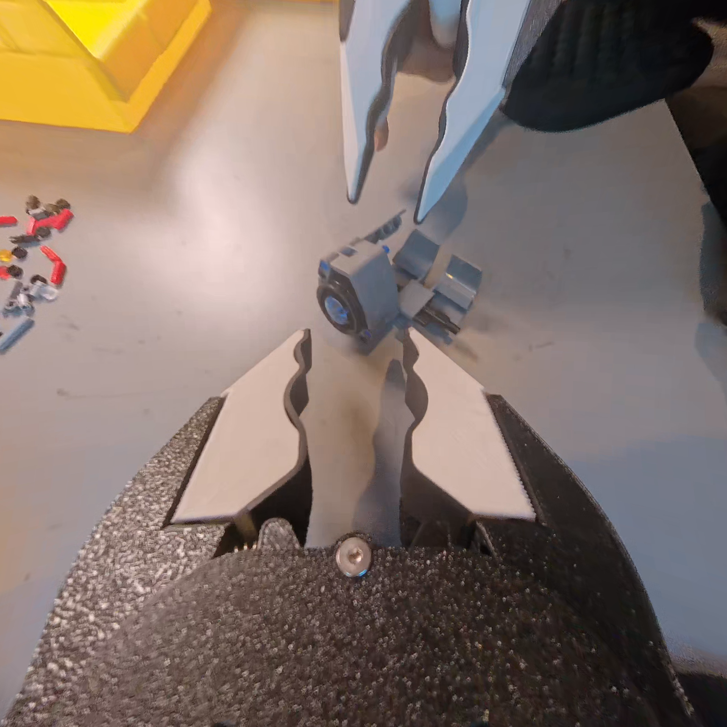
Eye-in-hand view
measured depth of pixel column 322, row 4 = 0.311 meters
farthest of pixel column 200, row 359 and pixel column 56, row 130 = pixel column 56, row 130
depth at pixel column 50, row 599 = 0.139 meters
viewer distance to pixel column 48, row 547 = 0.147 meters
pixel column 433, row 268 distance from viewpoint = 0.198 meters
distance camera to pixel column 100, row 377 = 0.177 meters
